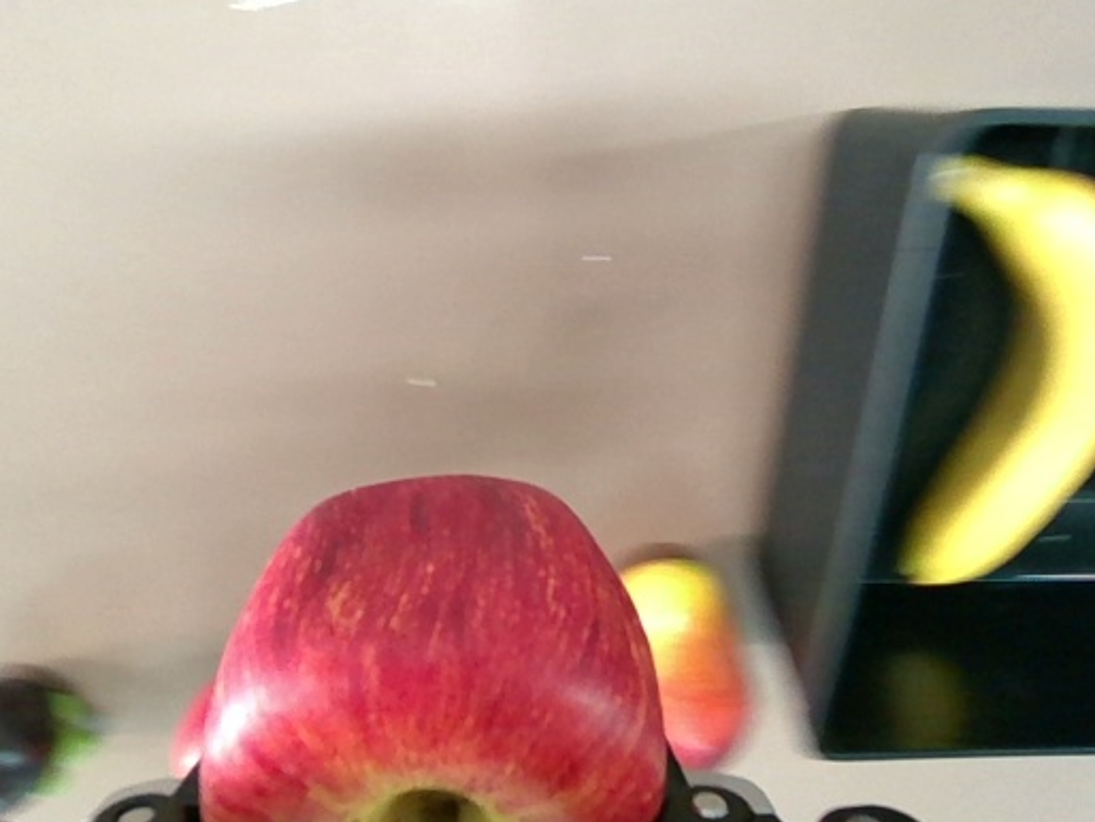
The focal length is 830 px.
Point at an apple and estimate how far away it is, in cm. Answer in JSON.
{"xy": [435, 725], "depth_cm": 9.7}
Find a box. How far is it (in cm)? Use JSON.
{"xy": [1044, 654], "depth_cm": 36.9}
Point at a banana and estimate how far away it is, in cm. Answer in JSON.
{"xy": [1074, 254], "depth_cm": 30.2}
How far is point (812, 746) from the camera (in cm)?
32.2
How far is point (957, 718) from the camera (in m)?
0.34
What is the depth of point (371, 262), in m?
0.33
